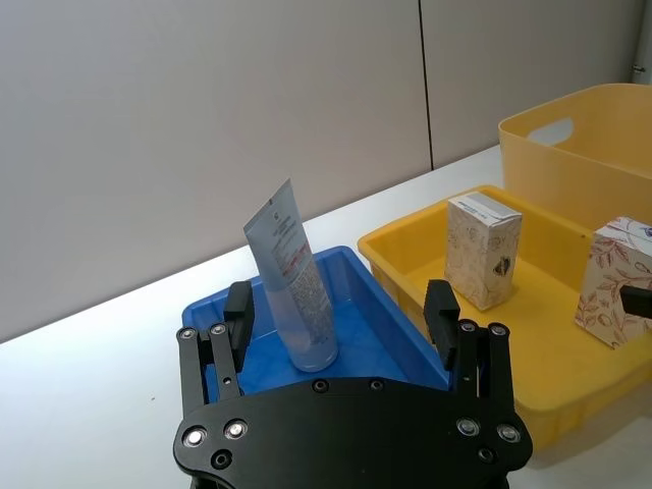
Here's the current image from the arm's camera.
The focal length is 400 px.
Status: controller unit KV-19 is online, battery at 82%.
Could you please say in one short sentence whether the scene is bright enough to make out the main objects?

Yes, the scene is lit well enough to make out the main objects clearly.

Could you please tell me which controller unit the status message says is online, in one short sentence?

The controller unit that is online is KV-19.

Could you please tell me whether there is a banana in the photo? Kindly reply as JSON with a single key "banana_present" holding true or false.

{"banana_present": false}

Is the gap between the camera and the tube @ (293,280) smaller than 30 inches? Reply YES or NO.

YES

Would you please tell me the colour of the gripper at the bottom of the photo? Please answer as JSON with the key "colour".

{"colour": "black"}

